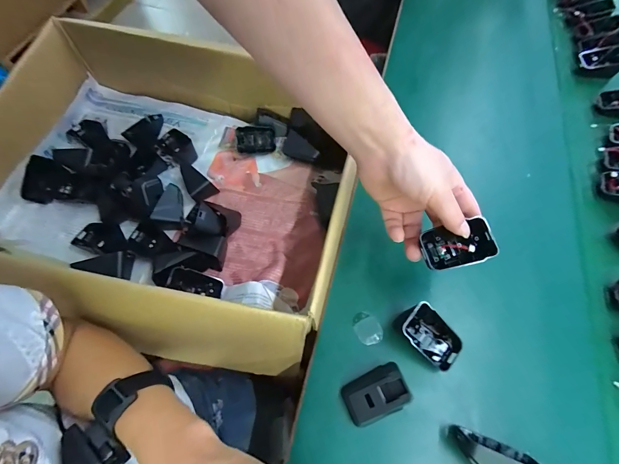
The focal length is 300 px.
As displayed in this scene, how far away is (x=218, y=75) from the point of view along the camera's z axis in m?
0.504

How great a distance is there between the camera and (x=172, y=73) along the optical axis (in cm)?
52.8

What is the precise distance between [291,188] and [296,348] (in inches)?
10.16

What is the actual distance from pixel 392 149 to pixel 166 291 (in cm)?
25.0

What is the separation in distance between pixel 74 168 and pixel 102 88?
0.201 meters

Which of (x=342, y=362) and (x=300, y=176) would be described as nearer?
(x=342, y=362)

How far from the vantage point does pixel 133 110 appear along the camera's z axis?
0.558 meters

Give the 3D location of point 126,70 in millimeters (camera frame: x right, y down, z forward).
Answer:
(-329, -292, 541)

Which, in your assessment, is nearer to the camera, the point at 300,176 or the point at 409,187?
the point at 409,187

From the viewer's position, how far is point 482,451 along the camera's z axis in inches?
10.43

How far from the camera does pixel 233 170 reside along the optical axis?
1.707ft

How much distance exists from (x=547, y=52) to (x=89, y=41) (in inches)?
32.20

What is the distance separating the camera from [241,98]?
1.774ft

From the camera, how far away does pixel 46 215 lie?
473 millimetres

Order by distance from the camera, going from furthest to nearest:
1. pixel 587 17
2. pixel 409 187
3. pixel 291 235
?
pixel 587 17
pixel 291 235
pixel 409 187

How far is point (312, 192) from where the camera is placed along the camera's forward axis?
48.6cm

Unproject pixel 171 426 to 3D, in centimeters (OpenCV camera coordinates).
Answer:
(-11.6, 16.3, 25.2)

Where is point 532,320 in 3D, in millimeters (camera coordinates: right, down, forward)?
(263, 104, 352)

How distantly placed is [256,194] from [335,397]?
31.9cm

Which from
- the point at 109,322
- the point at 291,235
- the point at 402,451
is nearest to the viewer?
the point at 402,451

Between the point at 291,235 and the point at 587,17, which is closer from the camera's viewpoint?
the point at 291,235

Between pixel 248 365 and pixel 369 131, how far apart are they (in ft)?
1.062

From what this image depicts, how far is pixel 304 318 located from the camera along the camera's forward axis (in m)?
0.283
